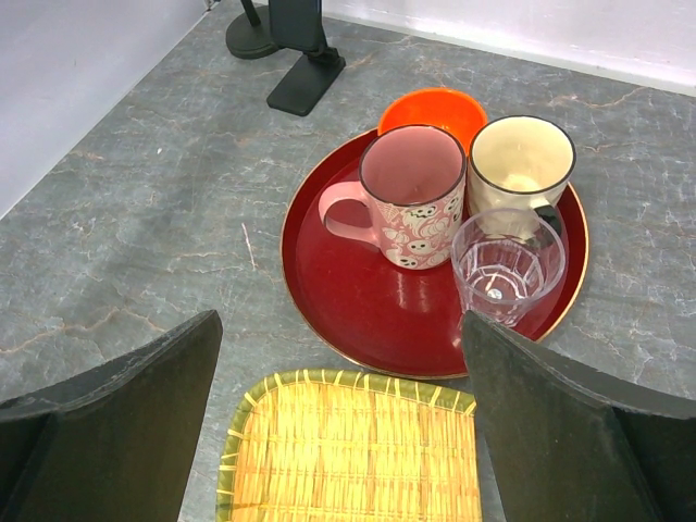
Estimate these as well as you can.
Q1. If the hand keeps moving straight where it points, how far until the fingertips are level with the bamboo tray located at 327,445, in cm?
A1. 3.7 cm

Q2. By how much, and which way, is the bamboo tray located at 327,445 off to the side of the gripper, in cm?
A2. 1.4 cm left

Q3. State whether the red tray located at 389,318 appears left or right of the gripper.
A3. Right

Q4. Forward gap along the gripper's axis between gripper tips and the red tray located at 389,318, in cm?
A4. 14.7 cm

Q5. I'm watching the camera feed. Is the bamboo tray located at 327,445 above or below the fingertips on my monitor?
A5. Below

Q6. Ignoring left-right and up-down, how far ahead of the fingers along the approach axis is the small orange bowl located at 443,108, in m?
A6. 0.349 m

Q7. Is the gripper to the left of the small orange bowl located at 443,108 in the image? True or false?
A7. True

